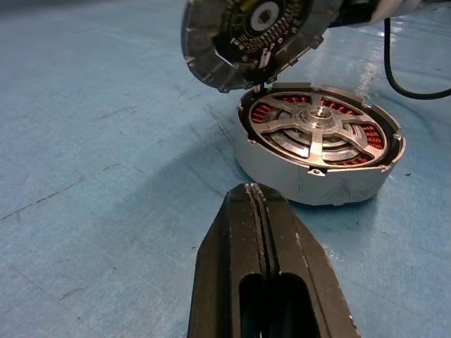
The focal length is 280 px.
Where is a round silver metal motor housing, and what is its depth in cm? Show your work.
Pixel: (321, 147)
Edges: (236, 134), (400, 157)
Size in pixels = √((400 - 236)² + (157 - 134)²) = 166 px
Physical size ≈ 8.6 cm
Distance = focal length × physical size / size in pixels = 280 × 8.6 / 166 = 14.5 cm
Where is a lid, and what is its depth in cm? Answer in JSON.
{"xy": [238, 42], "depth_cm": 14.9}
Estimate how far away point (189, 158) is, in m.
0.18
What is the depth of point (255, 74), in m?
0.17
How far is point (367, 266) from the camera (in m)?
0.13
